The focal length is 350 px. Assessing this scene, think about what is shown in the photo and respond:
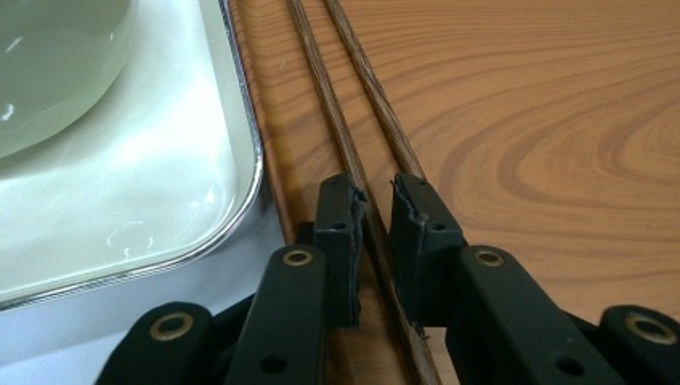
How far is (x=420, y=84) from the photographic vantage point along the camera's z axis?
13.7 centimetres

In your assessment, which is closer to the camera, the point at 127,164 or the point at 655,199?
the point at 127,164

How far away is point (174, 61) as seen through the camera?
0.13m

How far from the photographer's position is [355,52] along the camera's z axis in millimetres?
135

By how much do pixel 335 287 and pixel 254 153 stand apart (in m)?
0.05

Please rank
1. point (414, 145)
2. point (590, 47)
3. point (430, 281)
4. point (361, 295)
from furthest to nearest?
point (590, 47)
point (414, 145)
point (361, 295)
point (430, 281)

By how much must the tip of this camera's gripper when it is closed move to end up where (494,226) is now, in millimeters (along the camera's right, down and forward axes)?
(43, 4, 4)

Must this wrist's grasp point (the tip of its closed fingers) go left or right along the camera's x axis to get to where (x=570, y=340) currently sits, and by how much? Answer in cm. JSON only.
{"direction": "right", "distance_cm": 2.4}

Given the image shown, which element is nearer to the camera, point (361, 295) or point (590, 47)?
point (361, 295)

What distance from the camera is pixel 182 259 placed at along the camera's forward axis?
0.10 meters

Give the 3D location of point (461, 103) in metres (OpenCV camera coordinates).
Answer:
(0.047, -0.035, 0.136)

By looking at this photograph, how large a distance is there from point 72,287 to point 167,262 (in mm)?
25

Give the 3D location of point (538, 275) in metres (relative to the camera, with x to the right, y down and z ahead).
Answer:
(0.065, 0.027, 0.113)

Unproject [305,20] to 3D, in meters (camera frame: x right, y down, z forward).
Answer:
(-0.014, -0.070, 0.140)

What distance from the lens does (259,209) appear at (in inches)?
4.35

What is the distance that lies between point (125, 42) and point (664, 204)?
0.21 metres

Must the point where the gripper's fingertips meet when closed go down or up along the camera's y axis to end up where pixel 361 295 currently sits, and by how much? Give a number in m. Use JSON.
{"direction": "down", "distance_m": 0.023}

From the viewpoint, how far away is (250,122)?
0.338 ft

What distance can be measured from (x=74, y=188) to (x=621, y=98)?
21.0 cm

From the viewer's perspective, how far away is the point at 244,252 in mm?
106

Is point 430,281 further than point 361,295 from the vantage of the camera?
No

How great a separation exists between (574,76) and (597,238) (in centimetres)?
7.4

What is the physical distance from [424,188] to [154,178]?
8.2 centimetres

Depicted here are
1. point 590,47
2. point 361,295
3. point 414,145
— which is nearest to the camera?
point 361,295

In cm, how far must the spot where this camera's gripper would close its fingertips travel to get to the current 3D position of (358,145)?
2.6

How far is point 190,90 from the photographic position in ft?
0.40

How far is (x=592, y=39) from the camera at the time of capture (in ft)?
0.53
